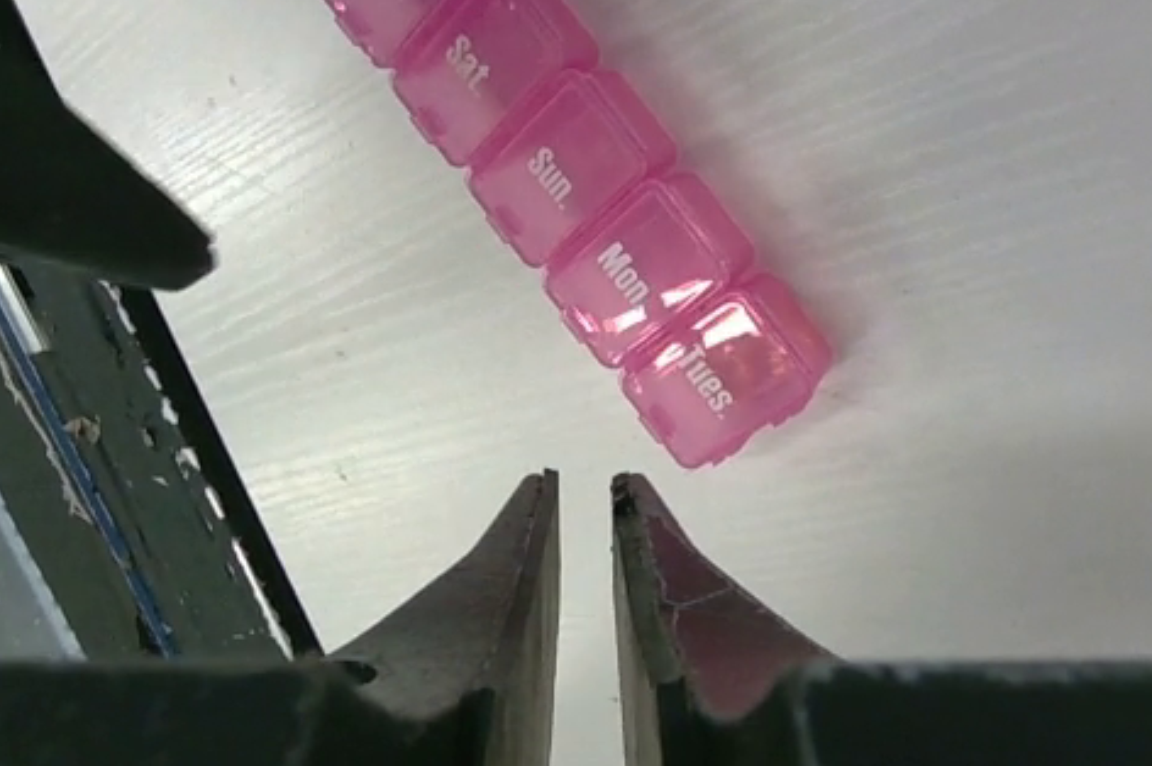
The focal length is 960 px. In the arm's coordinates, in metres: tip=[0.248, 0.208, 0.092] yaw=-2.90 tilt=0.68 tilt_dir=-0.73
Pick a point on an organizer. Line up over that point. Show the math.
Organizer: at (655, 281)
Where the gripper would land: (706, 377)
Offset right in the picture ≈ -0.012 m
Offset up in the picture ≈ 0.019 m
Picture right, in the arm's axes = (cos(yaw), sin(yaw)) = (cos(-2.90), sin(-2.90)) = (-0.971, -0.239)
Picture up, in the arm's axes = (-sin(yaw), cos(yaw)) = (0.239, -0.971)
Move = offset right × picture right + offset up × picture up = -0.012 × (-0.971, -0.239) + 0.019 × (0.239, -0.971) = (0.016, -0.016) m
New position = tip + move = (0.248, 0.208) + (0.016, -0.016) = (0.264, 0.192) m
Length of the move = √(0.016² + (-0.016)²) = 0.023 m
Lined up already (within 0.02 m)? 0.023 ≥ 0.02, so no
